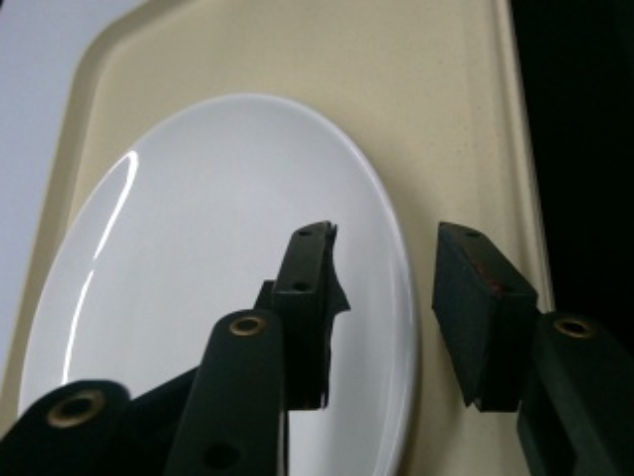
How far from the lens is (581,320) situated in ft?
0.226

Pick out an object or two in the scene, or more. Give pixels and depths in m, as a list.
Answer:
- plate (199, 258): 0.187 m
- tray (458, 119): 0.143 m

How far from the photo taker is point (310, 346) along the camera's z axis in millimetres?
77

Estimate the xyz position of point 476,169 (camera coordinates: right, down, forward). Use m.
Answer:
(0.051, -0.022, 0.134)

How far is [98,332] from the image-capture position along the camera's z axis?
0.213 metres

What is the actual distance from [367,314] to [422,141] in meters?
0.066

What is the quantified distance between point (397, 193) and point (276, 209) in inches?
1.90

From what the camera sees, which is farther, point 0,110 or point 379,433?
point 0,110

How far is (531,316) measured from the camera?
7.1 cm

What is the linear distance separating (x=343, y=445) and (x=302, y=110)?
11.7 cm

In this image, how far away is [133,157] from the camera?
22.3 centimetres

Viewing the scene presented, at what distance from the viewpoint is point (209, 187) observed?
0.194 metres

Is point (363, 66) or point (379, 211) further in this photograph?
point (363, 66)

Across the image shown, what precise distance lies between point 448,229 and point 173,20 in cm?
24.3

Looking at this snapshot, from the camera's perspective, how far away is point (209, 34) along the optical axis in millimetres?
240

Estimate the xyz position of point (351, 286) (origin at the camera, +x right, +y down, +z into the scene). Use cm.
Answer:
(1.1, 1.5, 12.9)

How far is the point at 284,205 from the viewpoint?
0.167 metres

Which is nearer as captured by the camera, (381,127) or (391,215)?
(391,215)
